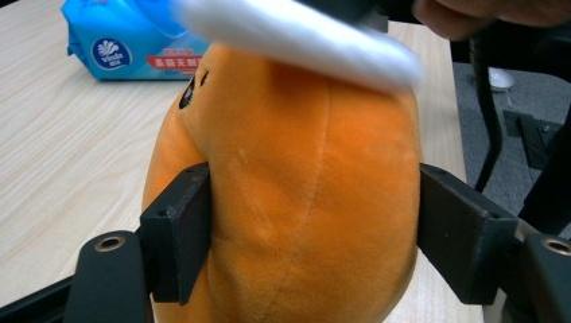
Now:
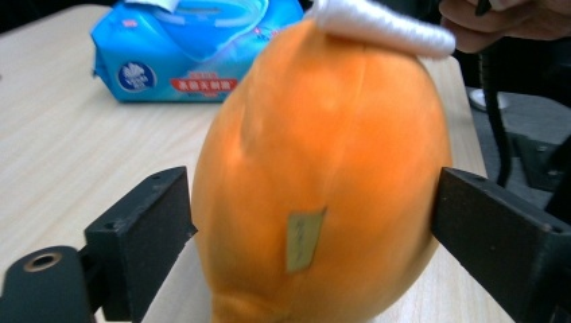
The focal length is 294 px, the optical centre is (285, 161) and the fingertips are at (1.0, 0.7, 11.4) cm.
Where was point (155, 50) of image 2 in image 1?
[128, 26]
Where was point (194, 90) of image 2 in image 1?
[171, 68]
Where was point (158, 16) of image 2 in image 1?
out of view
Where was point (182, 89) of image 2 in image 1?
[158, 66]
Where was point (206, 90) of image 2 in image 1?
[183, 68]
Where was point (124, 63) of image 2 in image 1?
[98, 40]
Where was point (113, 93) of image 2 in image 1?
[91, 71]
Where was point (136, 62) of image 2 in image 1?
[110, 39]
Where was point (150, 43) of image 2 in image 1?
[122, 19]
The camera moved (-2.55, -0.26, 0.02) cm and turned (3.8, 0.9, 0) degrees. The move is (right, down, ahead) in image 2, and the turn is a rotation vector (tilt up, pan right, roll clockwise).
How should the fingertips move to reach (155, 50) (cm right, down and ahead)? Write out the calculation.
Match in image 1: (128, 26)
Lens distortion: small
With the camera's turn undone = (128, 26) rotated by (-3.8, -0.9, 0) degrees = (126, 48)
Parallax in x = 126 - 155 = -29 px
Pixels from centre = 126 - 285 = -159 px
Depth = (focal length · move right - pixels from centre · move ahead) / parallax = (294 · (-2.55) - (-159) · 0.02) / (-29) = (-749.7 - (-3.18)) / (-29) = -746.52 / (-29) = 25.7 cm
Right of the camera ≈ -11.5 cm
Down from the camera ≈ -9.9 cm
Offset = (right, down, depth) - fingertips = (-11.5, -9.9, 25.7) - (1.0, 0.7, 11.4) = (-12.5, -10.6, 14.3) cm
Between the fingers? no
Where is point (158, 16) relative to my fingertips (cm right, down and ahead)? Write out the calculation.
Match in image 1: out of view, so can't triangulate
Depth ≈ 26.1 cm
Right of the camera ≈ -11.4 cm
Down from the camera ≈ -13.0 cm
Offset = (right, down, depth) - fingertips = (-11.4, -13.0, 26.1) - (1.0, 0.7, 11.4) = (-12.4, -13.7, 14.7) cm
Between the fingers? no
